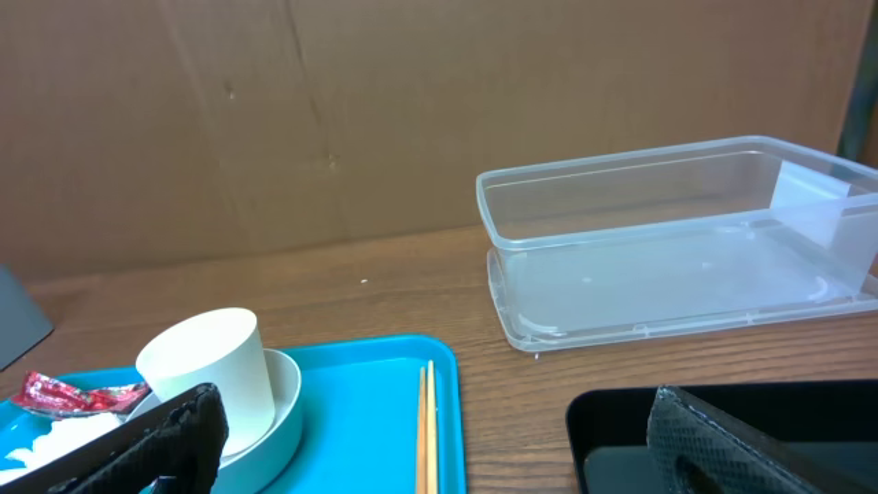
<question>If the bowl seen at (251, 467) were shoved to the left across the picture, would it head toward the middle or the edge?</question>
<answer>The edge</answer>
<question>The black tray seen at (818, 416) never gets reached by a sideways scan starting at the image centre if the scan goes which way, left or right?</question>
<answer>Left</answer>
